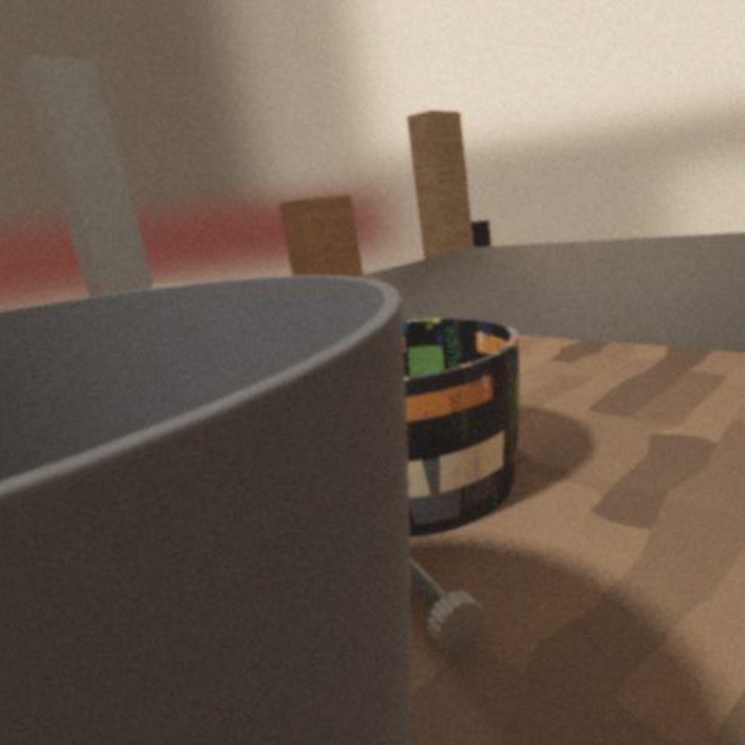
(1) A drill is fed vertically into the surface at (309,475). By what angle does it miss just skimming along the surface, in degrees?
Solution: 5°
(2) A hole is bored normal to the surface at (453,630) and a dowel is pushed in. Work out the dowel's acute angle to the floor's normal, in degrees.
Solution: 90°
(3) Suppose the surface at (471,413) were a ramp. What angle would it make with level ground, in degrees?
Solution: 86°
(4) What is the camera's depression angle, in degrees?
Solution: 16°
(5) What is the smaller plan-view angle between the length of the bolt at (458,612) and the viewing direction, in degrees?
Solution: 21°
